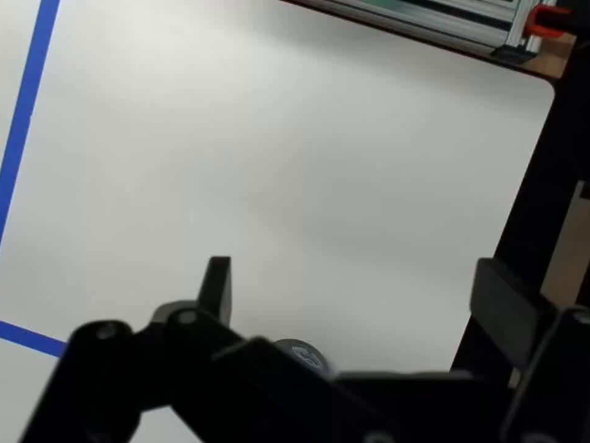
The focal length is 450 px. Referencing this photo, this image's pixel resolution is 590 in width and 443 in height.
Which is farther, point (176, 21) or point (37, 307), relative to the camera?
point (37, 307)

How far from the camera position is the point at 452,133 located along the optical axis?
0.55 metres

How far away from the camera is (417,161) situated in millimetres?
555

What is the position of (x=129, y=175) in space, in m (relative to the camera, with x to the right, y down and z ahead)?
(-0.212, -0.059, 0.564)

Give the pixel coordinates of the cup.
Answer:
(303, 352)

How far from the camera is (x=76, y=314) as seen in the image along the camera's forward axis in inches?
23.13

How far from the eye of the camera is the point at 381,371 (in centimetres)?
57.9

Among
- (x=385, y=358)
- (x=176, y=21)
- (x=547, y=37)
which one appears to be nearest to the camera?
(x=547, y=37)

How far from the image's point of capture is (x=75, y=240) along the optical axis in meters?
0.58

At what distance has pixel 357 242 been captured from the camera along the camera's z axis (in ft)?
1.86

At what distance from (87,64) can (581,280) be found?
4.349 ft

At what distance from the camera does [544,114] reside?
1.789 feet

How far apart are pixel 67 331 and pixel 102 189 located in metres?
0.20

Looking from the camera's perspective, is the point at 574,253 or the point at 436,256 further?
the point at 574,253

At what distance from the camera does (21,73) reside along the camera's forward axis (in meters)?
0.55

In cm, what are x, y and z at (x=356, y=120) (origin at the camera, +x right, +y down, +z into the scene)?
(7.3, -12.2, 55.1)

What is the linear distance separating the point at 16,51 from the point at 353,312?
53.8 cm

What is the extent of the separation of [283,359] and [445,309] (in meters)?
0.52
